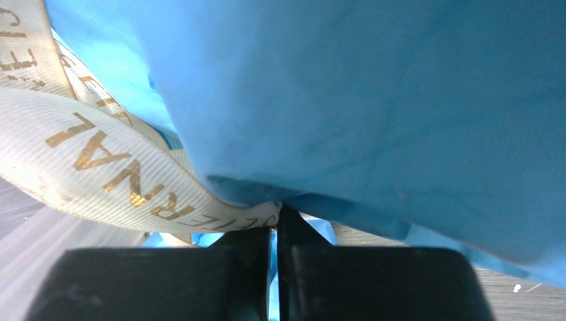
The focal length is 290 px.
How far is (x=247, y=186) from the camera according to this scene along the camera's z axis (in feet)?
0.292

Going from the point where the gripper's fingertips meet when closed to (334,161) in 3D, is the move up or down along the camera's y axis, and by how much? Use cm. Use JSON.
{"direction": "up", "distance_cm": 1.9}

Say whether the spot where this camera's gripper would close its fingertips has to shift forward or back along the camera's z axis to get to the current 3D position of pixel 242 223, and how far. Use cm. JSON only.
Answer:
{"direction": "back", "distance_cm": 5.4}

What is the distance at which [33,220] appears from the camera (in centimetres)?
21.5

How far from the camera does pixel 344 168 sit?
0.270ft

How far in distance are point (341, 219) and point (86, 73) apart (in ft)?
0.372

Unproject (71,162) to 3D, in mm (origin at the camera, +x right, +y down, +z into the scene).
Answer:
(-56, 0, 77)

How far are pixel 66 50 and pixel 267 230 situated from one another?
10.3cm

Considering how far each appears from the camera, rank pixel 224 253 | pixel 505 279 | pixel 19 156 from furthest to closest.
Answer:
pixel 505 279 > pixel 19 156 > pixel 224 253

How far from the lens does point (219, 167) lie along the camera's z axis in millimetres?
87

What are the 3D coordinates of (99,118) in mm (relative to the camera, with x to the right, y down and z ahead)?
(-52, -13, 84)

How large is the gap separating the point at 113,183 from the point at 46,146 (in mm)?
19

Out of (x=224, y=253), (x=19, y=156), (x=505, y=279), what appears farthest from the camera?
(x=505, y=279)

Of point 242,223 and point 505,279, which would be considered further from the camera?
point 505,279

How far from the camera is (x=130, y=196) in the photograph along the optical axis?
81 millimetres

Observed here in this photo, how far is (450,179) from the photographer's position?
0.078 m

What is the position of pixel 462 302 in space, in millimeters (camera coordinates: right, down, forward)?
(19, 15, 30)

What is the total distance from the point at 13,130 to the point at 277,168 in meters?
0.071

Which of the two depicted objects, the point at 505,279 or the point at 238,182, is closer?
the point at 238,182

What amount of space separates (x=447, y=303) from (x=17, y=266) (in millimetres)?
253

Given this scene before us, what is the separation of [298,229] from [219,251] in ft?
0.198

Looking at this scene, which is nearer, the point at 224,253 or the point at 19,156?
the point at 224,253

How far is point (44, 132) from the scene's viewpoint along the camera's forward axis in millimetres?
77

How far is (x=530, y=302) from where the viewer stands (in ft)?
0.580

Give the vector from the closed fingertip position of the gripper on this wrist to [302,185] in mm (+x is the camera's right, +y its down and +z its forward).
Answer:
(10, -12, -64)

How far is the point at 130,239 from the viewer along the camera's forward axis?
255 millimetres

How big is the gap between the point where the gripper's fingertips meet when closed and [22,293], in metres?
0.175
